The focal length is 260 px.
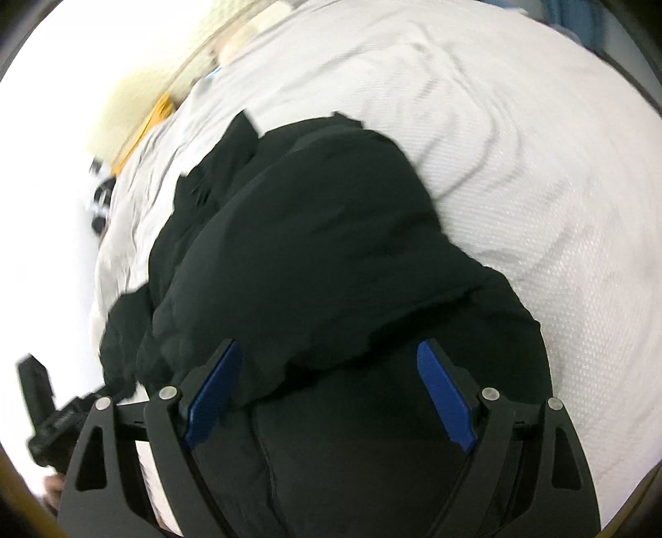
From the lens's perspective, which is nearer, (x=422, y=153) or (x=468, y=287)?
(x=468, y=287)

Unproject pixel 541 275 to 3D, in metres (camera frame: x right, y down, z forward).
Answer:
(0.193, 0.002, 0.173)

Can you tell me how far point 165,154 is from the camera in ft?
2.423

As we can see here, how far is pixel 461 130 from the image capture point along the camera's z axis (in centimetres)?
23.9

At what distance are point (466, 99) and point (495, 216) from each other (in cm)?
17.8

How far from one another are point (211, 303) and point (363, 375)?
13.6cm

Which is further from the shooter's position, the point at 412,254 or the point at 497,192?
the point at 497,192

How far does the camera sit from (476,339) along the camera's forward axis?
157 mm

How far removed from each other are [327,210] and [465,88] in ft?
0.945

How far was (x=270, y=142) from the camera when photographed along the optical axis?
311 millimetres

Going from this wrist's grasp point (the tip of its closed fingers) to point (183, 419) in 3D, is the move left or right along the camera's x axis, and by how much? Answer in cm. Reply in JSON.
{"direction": "left", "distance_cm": 4.4}

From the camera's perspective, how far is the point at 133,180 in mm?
908

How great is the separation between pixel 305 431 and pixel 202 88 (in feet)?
3.708

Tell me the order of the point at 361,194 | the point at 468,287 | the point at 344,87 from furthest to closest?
the point at 344,87 > the point at 361,194 > the point at 468,287

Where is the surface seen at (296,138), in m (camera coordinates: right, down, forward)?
(-0.042, -0.172, 0.290)

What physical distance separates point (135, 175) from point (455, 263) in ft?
4.465

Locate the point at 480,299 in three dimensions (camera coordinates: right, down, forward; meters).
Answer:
(0.110, 0.019, 0.163)

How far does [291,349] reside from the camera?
18.4cm

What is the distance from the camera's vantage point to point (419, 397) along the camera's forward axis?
0.164m

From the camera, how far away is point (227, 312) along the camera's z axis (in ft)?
0.632

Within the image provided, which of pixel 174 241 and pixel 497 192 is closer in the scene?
pixel 497 192

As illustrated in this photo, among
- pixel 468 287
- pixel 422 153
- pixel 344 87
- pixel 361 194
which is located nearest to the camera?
pixel 468 287

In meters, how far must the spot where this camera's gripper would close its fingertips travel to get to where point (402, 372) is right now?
0.079

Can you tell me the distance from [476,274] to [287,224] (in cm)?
14.5

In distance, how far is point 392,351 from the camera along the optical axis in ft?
0.595

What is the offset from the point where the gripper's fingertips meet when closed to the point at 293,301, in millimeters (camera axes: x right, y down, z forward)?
(-27, -17, 55)

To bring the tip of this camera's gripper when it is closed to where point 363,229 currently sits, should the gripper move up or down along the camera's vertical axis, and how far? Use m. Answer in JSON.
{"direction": "up", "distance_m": 0.068}
